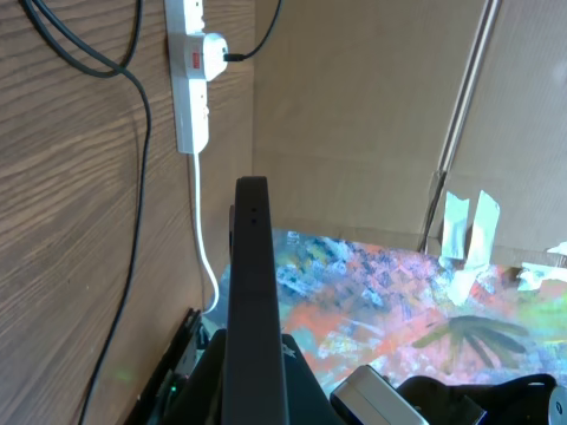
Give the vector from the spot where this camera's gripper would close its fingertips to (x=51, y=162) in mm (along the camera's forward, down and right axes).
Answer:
(190, -73, -173)

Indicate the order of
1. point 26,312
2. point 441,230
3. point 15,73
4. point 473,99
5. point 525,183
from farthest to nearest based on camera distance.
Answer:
1. point 441,230
2. point 525,183
3. point 473,99
4. point 26,312
5. point 15,73

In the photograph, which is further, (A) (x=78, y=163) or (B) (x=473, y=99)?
(B) (x=473, y=99)

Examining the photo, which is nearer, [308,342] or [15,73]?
[15,73]

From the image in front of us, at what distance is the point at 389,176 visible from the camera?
880 millimetres

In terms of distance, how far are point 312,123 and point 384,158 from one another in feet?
0.582

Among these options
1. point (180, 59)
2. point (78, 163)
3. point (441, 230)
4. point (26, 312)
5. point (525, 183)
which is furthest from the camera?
point (441, 230)

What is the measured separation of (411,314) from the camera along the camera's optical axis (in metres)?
1.046

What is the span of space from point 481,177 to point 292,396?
2.927 ft

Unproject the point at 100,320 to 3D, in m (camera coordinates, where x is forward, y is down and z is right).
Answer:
(0.383, 0.111, -0.188)

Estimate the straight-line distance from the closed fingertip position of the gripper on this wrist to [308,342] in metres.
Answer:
1.130

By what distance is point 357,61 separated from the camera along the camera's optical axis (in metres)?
0.784

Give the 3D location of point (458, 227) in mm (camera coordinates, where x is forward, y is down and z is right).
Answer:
(905, 34, 402)

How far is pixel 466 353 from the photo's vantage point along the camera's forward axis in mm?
1071

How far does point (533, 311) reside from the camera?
0.969 m

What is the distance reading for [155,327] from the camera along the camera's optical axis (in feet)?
1.687

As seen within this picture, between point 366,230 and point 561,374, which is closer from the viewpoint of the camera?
point 366,230

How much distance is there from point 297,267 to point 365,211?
246mm

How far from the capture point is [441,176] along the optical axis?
2.818 feet

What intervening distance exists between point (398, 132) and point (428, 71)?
131 mm

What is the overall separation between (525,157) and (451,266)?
295 mm

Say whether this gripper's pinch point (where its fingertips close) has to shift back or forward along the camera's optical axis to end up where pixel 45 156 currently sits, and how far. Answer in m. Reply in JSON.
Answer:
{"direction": "forward", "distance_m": 0.184}

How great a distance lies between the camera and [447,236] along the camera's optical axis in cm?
92.2

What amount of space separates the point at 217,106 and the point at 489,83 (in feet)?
1.722

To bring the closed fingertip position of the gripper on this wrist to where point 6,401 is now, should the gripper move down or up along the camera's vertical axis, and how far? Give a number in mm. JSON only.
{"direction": "down", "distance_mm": 109}

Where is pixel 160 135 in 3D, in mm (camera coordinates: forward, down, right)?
(454, -93, -149)

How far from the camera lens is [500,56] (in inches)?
28.96
